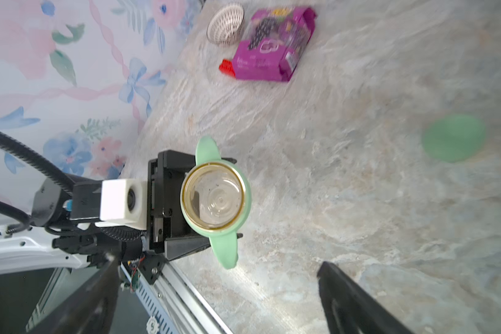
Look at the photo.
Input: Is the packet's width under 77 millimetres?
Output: no
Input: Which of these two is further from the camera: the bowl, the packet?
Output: the bowl
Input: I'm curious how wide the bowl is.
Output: 85 millimetres
